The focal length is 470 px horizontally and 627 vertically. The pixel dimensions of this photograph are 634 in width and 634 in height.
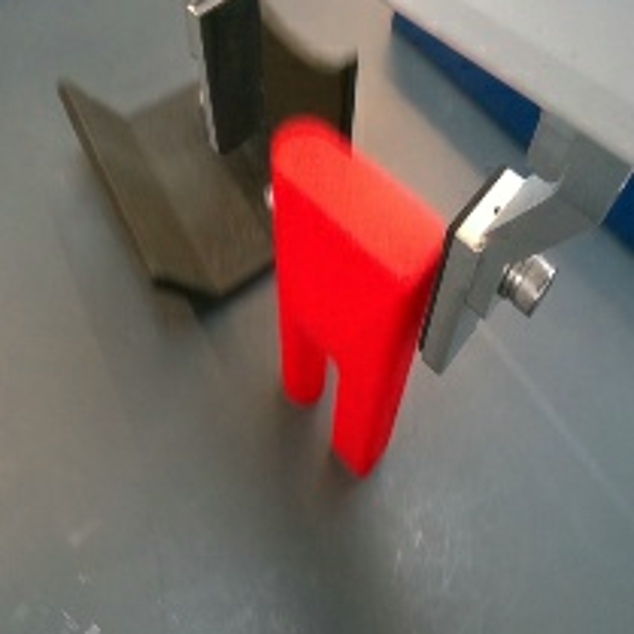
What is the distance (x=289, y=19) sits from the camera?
0.338 m

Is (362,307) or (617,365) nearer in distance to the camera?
(362,307)

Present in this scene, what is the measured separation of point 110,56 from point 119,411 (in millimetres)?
203

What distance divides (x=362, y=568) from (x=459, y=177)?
17.4 cm

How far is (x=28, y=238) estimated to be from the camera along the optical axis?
0.247m

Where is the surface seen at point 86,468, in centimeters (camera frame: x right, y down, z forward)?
(-9.7, 4.8, 19.6)

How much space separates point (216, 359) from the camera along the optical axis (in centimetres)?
22.0

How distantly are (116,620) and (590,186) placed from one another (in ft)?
0.598

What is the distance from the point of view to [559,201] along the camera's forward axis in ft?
0.292

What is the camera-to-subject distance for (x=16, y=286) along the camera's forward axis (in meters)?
0.234

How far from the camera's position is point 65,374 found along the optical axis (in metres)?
0.214

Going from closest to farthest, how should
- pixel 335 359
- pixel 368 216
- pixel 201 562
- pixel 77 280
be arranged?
pixel 368 216 < pixel 335 359 < pixel 201 562 < pixel 77 280

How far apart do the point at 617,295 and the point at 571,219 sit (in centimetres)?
18.5

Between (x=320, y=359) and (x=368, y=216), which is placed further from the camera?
(x=320, y=359)

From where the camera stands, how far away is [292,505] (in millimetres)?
193

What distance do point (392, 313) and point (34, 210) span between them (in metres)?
0.224

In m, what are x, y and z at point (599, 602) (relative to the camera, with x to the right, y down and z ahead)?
(0.107, 0.081, 0.181)

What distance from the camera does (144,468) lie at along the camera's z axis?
0.197 metres

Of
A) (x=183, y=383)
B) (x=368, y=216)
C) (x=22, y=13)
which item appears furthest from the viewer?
(x=22, y=13)

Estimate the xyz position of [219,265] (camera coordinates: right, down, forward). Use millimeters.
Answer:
(-48, -19, 234)

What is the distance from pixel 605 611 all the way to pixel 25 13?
433 millimetres

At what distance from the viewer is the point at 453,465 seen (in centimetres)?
20.2

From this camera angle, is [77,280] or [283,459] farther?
[77,280]
